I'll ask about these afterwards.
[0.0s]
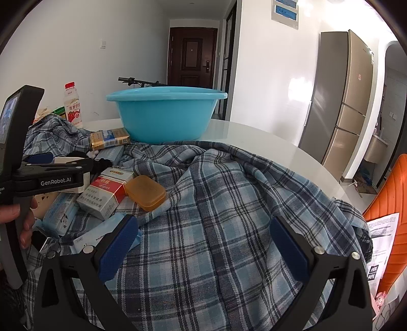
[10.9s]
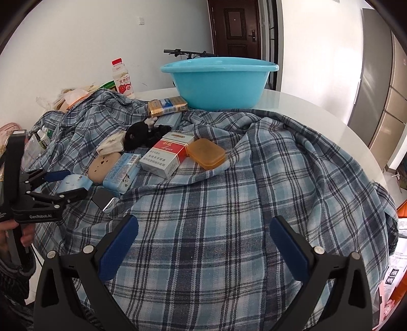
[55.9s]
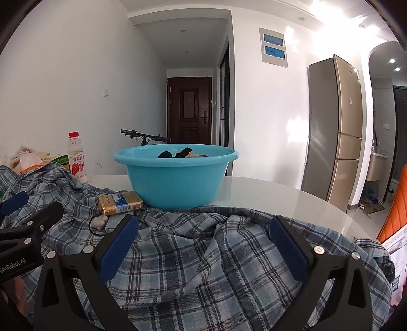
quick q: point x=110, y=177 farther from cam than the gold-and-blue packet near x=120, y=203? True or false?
True
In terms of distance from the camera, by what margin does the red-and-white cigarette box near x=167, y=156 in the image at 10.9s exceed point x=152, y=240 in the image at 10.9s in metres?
0.069 m
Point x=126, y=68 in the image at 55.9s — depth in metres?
1.429 m
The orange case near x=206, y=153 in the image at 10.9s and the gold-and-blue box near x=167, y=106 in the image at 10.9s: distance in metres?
0.165 m
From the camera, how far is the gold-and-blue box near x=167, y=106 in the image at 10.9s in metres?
0.322 m
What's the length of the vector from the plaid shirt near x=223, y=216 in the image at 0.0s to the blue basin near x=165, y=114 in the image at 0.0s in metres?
0.207 m
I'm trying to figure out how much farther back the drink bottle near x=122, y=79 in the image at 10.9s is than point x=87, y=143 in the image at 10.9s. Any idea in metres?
0.165 m
